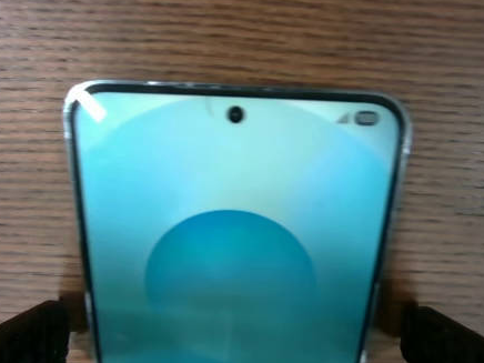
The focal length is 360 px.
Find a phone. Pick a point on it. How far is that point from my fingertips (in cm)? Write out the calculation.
Where the fingertips would meet: pixel (237, 322), depth ≈ 9.5 cm
Phone: pixel (237, 178), depth ≈ 8.5 cm
Forward = object depth - fingertip depth = 8.5 - 9.5 = -1.0 cm
Right of the fingertips ≈ 0.0 cm
Down from the fingertips ≈ -3.8 cm
Distance = √(forward² + right² + down²) = √((-1.0)² + 0.0² + (-3.8)²) = 3.9 cm
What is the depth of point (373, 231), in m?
0.090
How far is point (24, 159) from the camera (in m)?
0.087
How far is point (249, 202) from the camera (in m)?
0.087
